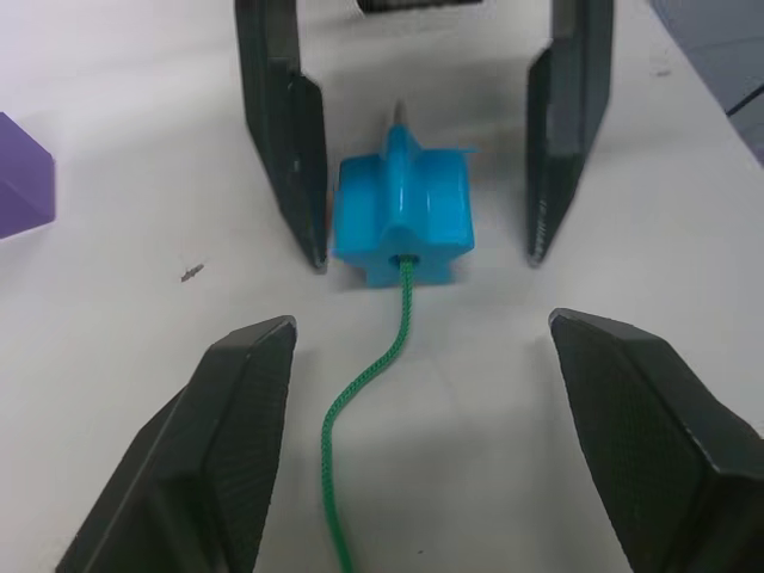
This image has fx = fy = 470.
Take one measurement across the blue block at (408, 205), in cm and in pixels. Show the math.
Physical size ≈ 3.3 cm
Endpoints: (333, 205), (470, 205)
Size in the image = 470 - 333 = 137 px
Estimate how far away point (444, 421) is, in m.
0.11
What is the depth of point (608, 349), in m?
0.07
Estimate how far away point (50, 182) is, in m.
0.16
